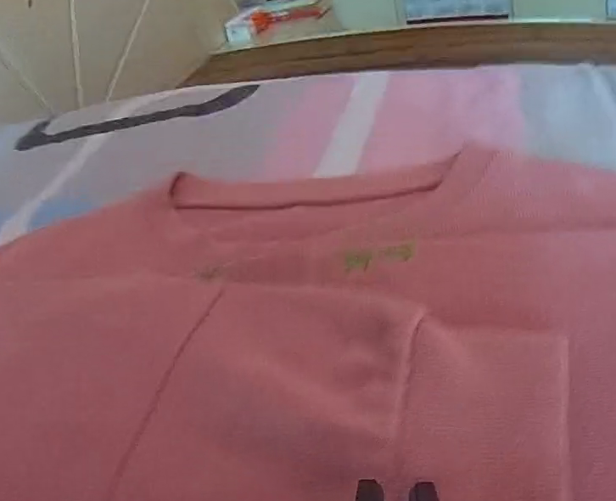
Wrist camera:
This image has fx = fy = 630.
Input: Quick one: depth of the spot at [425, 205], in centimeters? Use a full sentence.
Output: The distance from the camera to the spot at [425, 205] is 29.6 cm.
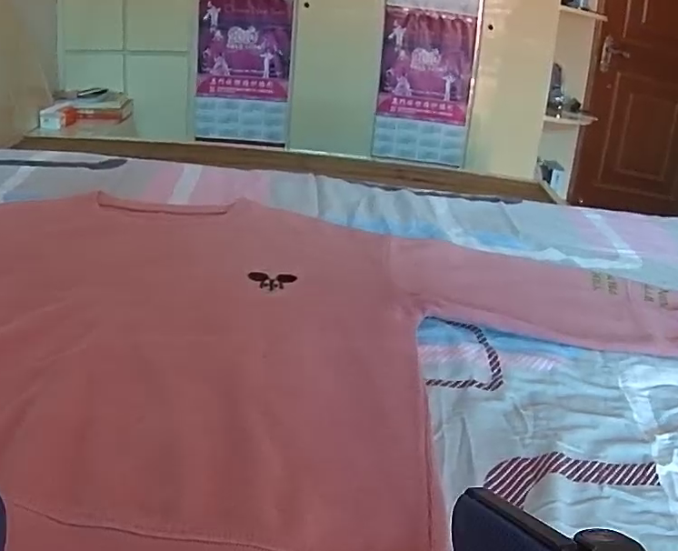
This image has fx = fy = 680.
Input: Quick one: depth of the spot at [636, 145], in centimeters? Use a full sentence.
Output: The distance from the camera to the spot at [636, 145] is 322.3 cm.
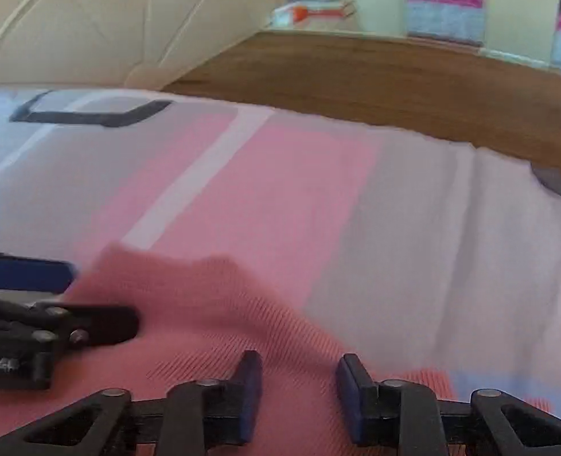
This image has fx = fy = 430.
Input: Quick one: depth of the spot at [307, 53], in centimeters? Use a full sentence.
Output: The distance from the camera to the spot at [307, 53] is 150.9 cm.
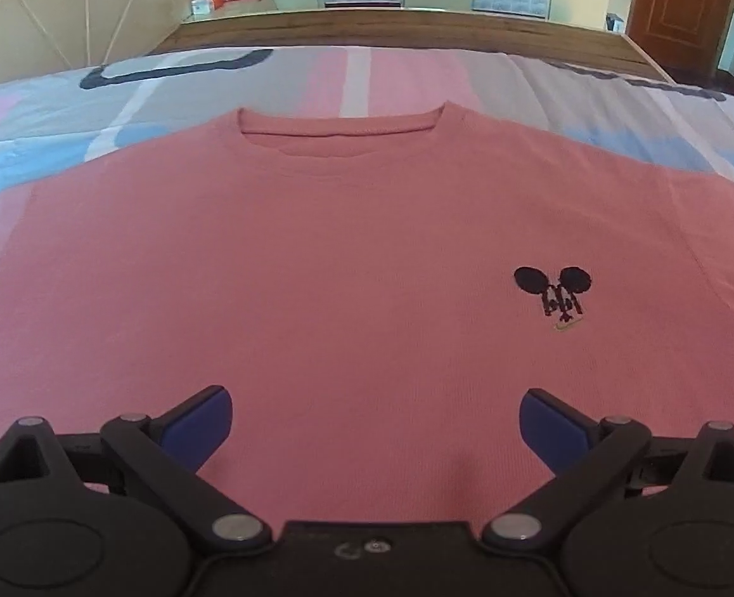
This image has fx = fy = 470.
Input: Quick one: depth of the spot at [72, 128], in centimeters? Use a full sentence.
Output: The distance from the camera to the spot at [72, 128] is 38.5 cm.
